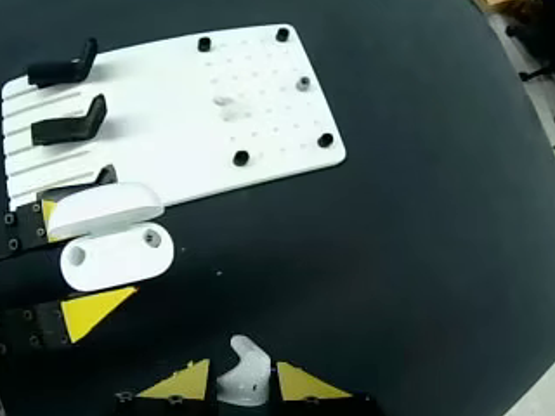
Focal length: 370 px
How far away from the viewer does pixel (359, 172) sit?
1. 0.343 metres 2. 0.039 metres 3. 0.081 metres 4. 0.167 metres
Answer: 1.
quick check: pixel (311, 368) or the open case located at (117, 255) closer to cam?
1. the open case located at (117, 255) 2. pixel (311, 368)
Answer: 1.
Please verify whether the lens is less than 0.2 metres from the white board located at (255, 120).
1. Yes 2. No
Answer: 2.
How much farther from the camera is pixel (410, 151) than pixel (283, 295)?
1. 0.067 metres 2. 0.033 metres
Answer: 1.
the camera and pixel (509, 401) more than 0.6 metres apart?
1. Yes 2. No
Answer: 2.
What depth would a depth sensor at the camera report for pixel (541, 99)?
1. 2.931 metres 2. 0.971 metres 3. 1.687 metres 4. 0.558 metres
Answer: 3.
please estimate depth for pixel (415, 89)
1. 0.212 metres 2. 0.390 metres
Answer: 2.
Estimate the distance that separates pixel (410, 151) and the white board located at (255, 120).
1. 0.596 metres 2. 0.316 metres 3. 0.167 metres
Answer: 3.
